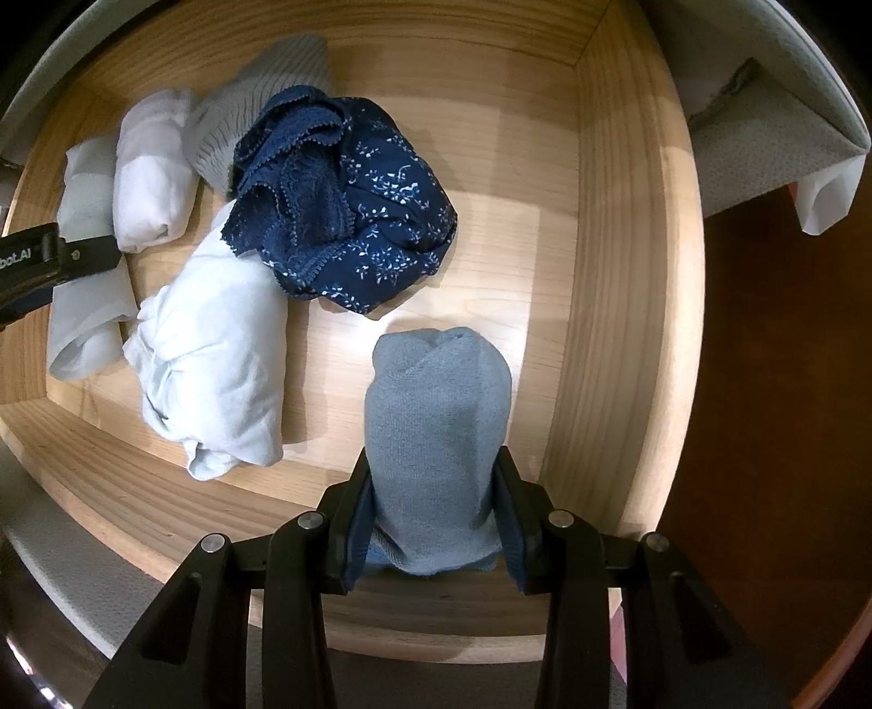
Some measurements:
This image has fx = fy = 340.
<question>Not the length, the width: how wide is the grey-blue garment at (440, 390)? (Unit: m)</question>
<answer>0.039 metres.</answer>
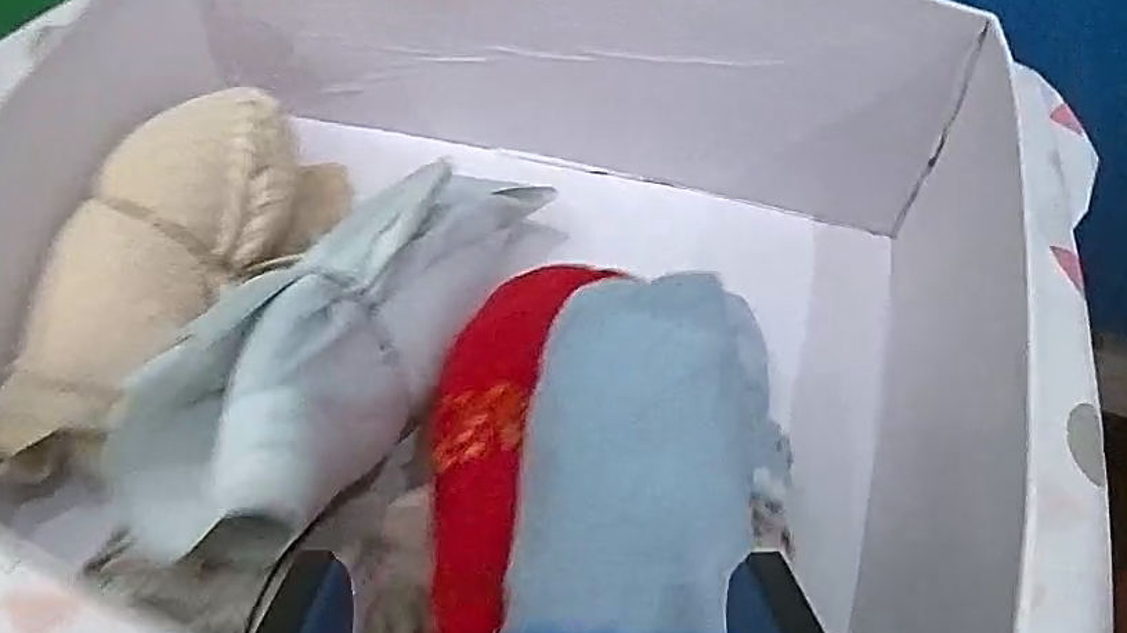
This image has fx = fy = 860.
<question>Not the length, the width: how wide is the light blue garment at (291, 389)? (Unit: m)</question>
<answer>0.059 metres.</answer>
